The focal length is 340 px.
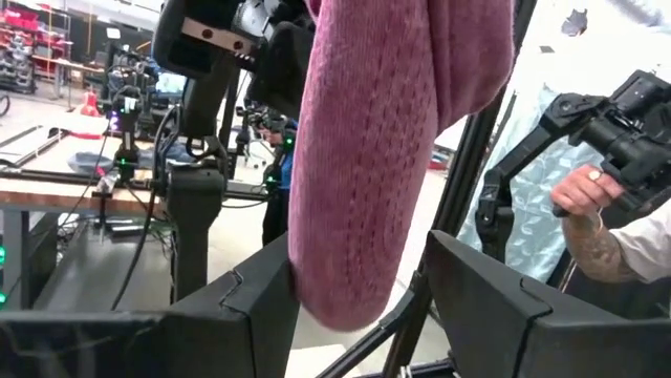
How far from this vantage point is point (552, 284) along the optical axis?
6.818 ft

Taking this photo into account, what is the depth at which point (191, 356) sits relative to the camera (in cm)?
3.8

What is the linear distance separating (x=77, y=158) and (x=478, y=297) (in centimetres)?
174.5

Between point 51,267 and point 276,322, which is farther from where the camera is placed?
point 51,267

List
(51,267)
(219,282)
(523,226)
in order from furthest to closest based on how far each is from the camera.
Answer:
(523,226), (51,267), (219,282)

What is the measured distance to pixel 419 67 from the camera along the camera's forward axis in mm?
72

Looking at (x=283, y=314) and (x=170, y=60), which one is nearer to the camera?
(x=283, y=314)

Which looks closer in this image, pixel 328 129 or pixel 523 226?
pixel 328 129

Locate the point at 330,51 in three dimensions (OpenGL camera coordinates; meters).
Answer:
(-0.001, 0.029, -0.071)

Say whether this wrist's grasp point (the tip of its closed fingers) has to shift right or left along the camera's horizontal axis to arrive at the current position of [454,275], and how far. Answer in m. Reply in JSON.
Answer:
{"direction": "right", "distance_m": 0.019}

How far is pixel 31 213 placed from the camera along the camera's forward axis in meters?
1.25

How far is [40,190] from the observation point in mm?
1157

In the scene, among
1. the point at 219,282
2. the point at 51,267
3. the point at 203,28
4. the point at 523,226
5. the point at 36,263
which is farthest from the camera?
the point at 523,226

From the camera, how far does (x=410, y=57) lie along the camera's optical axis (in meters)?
0.07

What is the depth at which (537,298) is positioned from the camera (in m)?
0.06

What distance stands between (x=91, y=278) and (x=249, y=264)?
7.362 feet

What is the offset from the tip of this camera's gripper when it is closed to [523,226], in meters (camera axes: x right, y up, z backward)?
(1.204, -0.205, -2.091)

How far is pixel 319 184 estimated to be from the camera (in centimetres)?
7.9

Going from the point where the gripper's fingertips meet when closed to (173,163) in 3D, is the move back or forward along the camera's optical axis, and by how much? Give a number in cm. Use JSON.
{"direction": "forward", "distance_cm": 30.3}

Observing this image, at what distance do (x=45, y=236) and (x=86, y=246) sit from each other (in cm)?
61.6

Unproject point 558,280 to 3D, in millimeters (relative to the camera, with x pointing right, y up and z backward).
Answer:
(1347, -542, -2052)

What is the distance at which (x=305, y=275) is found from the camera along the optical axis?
8.7 cm

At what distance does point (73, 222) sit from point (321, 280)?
2.62 metres

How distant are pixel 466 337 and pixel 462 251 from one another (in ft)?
0.07

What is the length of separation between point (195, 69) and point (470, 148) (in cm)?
40.6

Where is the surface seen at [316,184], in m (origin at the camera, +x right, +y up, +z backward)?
(-0.005, 0.002, -0.079)

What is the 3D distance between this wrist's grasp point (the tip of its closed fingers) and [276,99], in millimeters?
165
